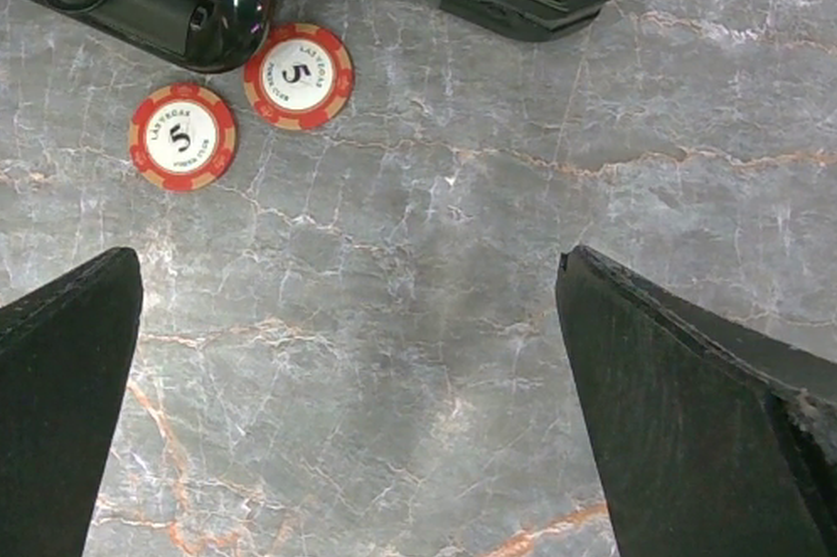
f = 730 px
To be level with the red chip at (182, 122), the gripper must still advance 10 cm.
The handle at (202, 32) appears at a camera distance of 25 cm.
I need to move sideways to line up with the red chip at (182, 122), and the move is 6 cm to the left.
